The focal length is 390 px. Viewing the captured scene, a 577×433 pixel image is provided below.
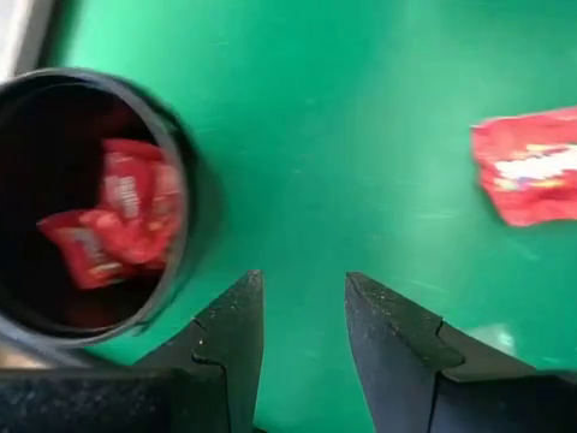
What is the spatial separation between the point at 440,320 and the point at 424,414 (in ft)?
0.063

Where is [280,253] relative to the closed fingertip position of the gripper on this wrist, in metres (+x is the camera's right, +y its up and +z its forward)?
(-0.011, -0.008, 0.188)

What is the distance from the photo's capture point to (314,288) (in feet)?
0.968

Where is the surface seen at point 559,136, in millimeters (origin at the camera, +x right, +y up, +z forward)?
(179, 53, 264)

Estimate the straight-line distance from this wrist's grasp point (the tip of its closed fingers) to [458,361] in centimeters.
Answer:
5.3

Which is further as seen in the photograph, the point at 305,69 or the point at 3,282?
the point at 305,69

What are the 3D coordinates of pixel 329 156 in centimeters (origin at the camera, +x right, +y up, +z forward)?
(3.0, 4.4, 29.1)

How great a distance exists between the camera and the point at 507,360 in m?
0.062

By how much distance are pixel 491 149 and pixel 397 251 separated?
93 millimetres

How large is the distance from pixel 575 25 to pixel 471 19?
0.064 m

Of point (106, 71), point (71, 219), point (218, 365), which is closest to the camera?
point (218, 365)

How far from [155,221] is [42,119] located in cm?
9.5

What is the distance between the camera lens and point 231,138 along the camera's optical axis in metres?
0.301

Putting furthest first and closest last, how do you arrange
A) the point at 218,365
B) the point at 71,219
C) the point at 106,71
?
the point at 106,71 → the point at 71,219 → the point at 218,365

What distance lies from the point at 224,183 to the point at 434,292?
176 mm

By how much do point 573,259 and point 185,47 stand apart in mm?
320

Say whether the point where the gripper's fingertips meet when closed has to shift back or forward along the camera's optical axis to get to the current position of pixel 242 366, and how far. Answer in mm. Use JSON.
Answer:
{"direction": "back", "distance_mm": 40}

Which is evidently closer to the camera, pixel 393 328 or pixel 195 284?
pixel 393 328

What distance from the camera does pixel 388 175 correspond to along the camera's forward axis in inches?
11.24

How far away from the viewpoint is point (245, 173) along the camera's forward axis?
300 mm

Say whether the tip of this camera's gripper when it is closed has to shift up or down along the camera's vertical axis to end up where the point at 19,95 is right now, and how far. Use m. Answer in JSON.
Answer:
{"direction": "up", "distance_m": 0.086}

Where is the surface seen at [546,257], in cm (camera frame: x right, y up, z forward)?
(17.6, -2.8, 27.2)

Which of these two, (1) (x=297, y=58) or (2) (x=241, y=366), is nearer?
(2) (x=241, y=366)

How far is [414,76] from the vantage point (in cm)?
28.1

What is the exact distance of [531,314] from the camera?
0.275m

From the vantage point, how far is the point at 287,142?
295 mm

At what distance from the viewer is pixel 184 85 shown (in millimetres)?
305
